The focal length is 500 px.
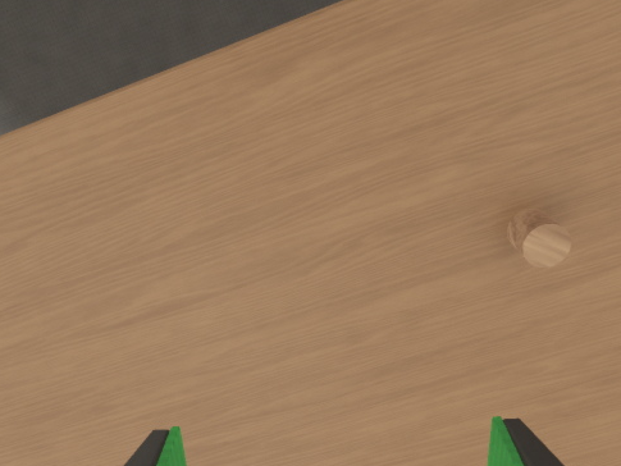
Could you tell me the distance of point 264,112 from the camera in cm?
27.4

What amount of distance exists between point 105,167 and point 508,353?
0.277m

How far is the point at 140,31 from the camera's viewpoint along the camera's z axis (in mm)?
1143

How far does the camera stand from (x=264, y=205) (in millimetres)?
294

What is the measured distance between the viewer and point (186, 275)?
1.025 ft

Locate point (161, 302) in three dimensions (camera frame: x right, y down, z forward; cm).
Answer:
(-9.4, 4.4, 32.0)

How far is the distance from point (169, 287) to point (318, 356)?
0.347 ft

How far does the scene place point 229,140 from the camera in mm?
280

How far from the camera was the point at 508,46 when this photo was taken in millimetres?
258

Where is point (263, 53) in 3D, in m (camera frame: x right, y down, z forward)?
(-0.025, -0.095, 0.263)

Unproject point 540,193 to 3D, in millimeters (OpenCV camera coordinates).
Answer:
(134, -23, 286)

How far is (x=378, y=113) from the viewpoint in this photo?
27.2cm

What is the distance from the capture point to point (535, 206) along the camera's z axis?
0.948ft

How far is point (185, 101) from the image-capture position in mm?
273
